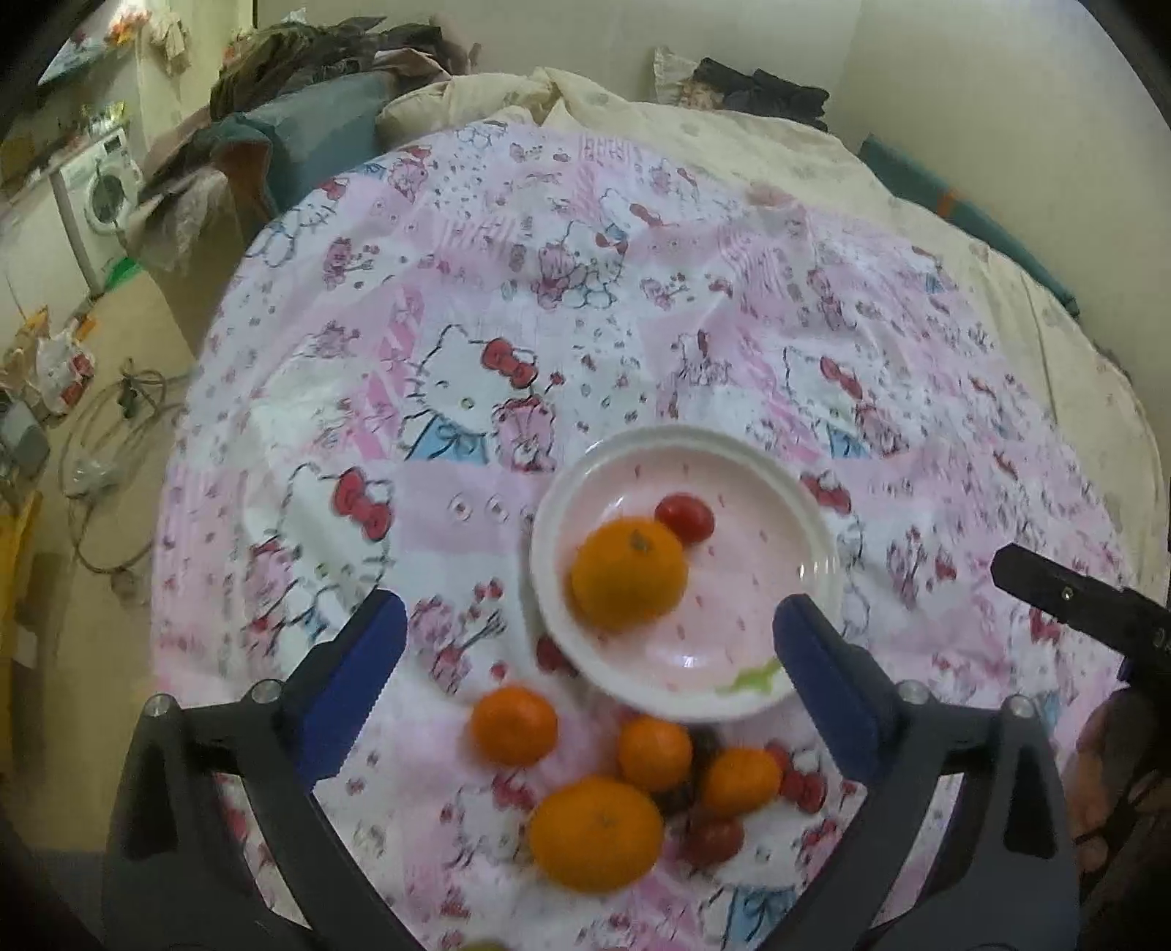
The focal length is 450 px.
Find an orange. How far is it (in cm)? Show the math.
Pixel: (628, 576)
Edge pixels: (570, 589), (684, 554)
Apparent size = sqrt((684 - 570)^2 + (589 - 554)^2) = 119 px
True size ≈ 6.4 cm
Distance = focal length * true size / apparent size = 450 * 6.4 / 119 = 24.2 cm
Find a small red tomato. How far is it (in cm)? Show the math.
Pixel: (685, 513)
Edge pixels: (665, 497), (709, 537)
Apparent size = sqrt((709 - 665)^2 + (537 - 497)^2) = 59 px
True size ≈ 3.8 cm
Distance = focal length * true size / apparent size = 450 * 3.8 / 59 = 29.0 cm
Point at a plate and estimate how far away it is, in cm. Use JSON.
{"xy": [705, 662], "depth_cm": 24.2}
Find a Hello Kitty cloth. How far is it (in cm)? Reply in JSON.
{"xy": [494, 298], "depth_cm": 37.5}
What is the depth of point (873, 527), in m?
0.297
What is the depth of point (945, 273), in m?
0.587
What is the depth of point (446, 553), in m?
0.244
